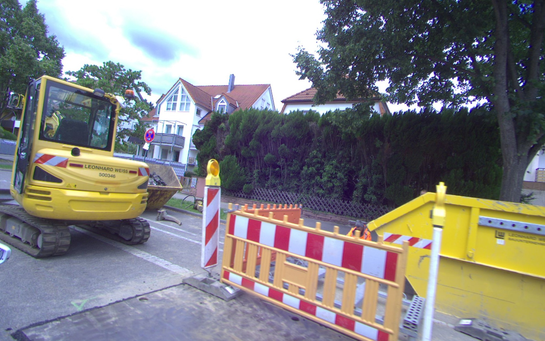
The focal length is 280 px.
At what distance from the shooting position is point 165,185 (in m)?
9.51

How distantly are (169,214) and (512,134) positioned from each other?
9.34 m

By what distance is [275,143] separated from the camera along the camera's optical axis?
507 inches

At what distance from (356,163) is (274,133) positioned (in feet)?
12.3

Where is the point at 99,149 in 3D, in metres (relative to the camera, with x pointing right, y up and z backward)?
(-2.74, 0.43, -4.40)

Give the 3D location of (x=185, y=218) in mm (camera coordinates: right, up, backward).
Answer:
(-2810, -1233, -8879)

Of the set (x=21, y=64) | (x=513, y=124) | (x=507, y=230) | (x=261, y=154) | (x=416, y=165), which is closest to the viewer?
(x=507, y=230)

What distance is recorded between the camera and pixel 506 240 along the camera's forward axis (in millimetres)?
3739

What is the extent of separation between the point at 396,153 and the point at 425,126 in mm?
1240

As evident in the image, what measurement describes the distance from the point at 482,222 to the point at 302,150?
8.96 metres

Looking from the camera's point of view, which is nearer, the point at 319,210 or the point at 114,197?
the point at 114,197

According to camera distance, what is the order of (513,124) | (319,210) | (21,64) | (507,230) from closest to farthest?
(507,230) < (513,124) < (319,210) < (21,64)

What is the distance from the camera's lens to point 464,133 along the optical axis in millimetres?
9050

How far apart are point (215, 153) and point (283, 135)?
418 cm

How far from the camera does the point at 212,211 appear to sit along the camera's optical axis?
12.6 ft

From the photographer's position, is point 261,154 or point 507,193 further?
point 261,154

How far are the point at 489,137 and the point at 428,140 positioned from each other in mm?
1666

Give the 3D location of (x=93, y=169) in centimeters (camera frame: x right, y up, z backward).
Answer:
(-263, 13, -410)

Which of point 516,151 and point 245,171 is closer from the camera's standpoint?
point 516,151

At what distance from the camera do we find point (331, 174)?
39.1ft

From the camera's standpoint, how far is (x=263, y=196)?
1343 centimetres

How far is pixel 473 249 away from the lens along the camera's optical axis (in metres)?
3.86

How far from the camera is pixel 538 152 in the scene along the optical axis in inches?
241
